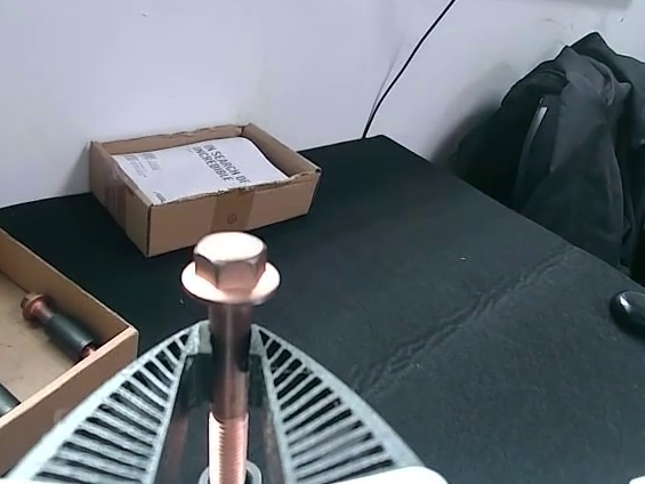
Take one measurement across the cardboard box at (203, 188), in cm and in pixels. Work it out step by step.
Actual size: about 26.4 cm
Edges: (100, 201), (320, 174)
Apparent size = sqrt((320 - 100)^2 + (201 - 174)^2) = 222 px
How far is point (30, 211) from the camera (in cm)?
53.9
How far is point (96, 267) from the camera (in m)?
0.490
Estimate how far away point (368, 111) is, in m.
0.881
